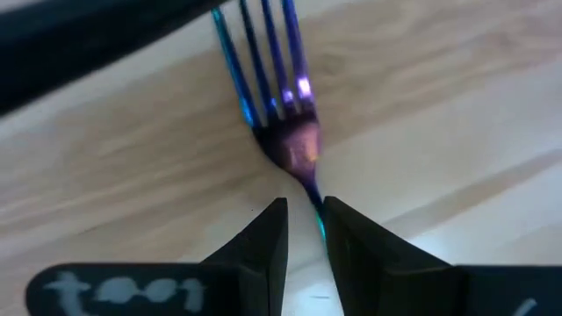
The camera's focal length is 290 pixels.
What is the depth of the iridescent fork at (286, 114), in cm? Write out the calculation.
Actual size ≈ 2.3 cm
Edge pixels: (249, 124), (315, 108)
Size in pixels = sqrt((315 - 249)^2 + (124 - 108)^2) = 68 px
Depth = focal length * actual size / size in pixels = 290 * 2.3 / 68 = 9.8 cm
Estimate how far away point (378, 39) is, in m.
0.095
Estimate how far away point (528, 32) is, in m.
0.104
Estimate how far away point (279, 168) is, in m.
0.104
